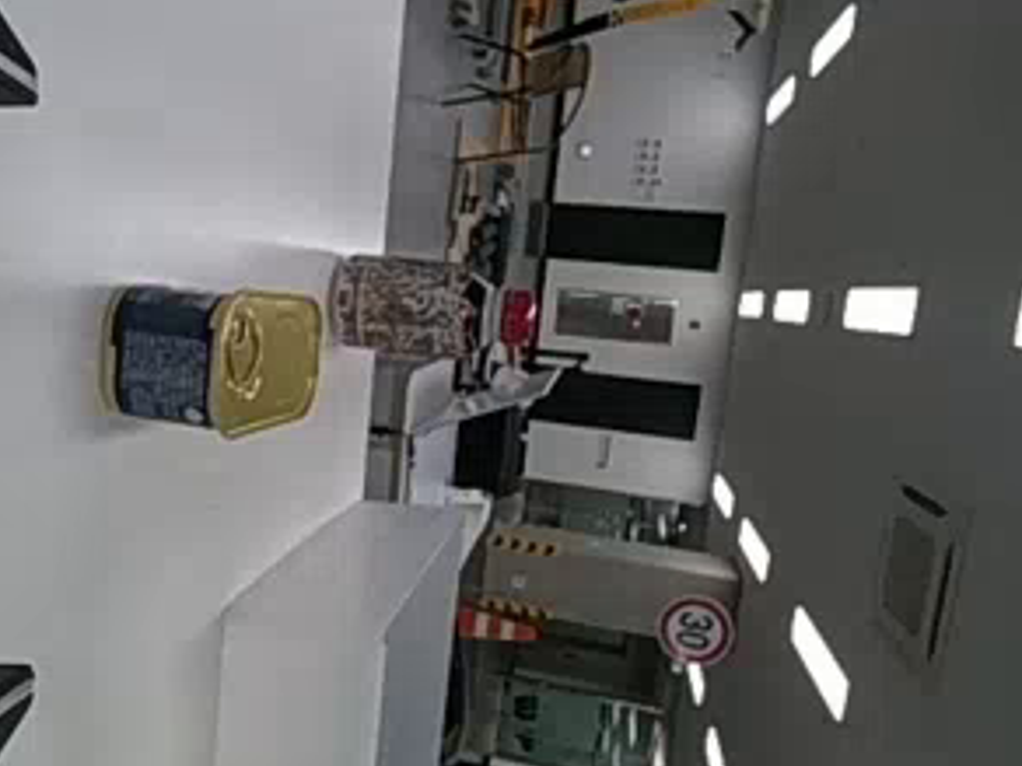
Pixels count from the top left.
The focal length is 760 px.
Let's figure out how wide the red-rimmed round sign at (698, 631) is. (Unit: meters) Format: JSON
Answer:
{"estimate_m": 0.435}
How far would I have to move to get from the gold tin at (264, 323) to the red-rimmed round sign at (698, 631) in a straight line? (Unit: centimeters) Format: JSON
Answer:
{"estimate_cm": 497.9}
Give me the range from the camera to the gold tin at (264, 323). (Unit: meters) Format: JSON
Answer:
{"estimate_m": 0.305}
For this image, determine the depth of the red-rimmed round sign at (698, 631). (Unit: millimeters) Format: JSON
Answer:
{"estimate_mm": 4652}
